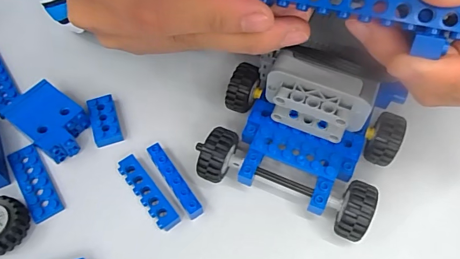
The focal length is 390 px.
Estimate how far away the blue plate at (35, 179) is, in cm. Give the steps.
Opposite edges: (19, 149), (50, 217)
True span: about 4.2 cm
Span in pixels = sqrt((50 - 19)^2 + (217 - 149)^2) = 75 px
Depth = focal length * true span / span in pixels = 390 * 4.2 / 75 = 21.8 cm
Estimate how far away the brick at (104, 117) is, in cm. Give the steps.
Opposite edges: (98, 97), (110, 144)
True span: about 3.0 cm
Span in pixels = sqrt((110 - 98)^2 + (144 - 97)^2) = 49 px
Depth = focal length * true span / span in pixels = 390 * 3.0 / 49 = 23.9 cm
